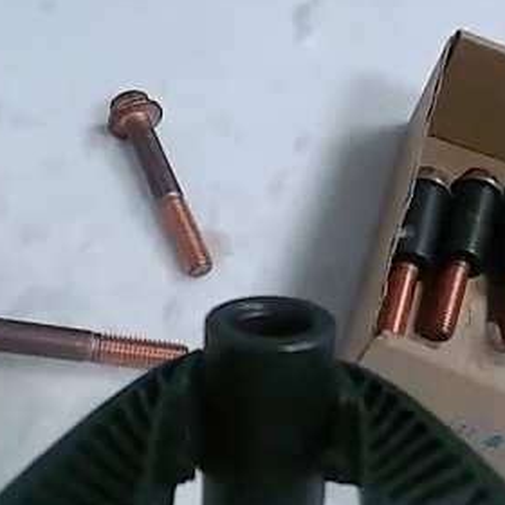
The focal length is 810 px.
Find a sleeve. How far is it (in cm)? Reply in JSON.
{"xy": [266, 422], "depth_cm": 11.3}
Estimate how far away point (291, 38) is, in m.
0.348
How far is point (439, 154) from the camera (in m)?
0.324
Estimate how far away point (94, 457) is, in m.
0.099
